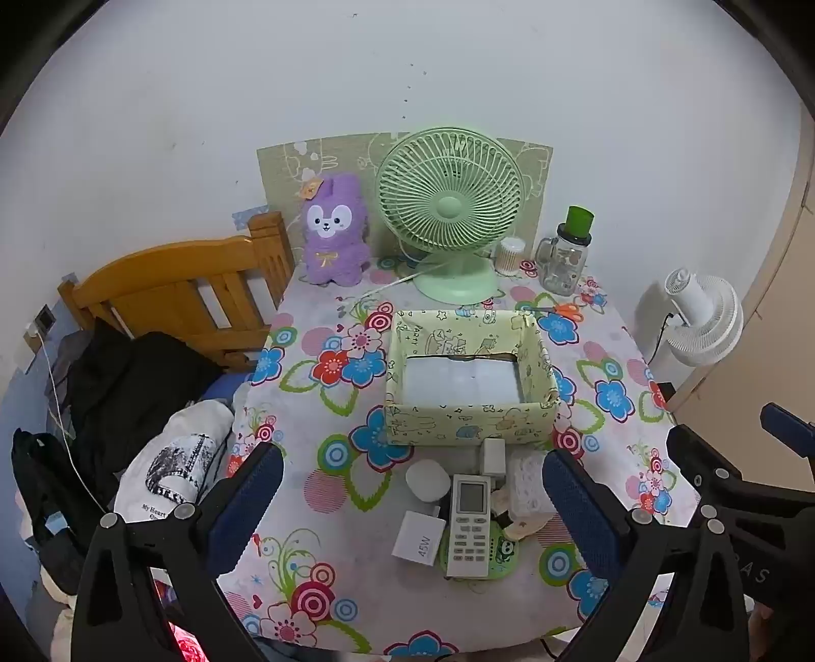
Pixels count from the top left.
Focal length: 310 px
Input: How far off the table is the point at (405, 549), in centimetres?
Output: It's 2.6 centimeters up.
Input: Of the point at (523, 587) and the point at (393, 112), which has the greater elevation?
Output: It's the point at (393, 112).
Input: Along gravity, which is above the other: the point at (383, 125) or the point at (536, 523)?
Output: It's the point at (383, 125).
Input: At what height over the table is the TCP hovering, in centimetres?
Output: I'd estimate 25.3 centimeters.
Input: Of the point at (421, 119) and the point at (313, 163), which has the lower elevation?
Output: It's the point at (313, 163).
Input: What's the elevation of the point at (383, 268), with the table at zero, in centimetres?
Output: It's 0.0 centimeters up.
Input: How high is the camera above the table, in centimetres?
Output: It's 37.5 centimeters up.
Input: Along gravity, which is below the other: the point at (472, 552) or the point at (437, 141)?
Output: The point at (472, 552) is lower.
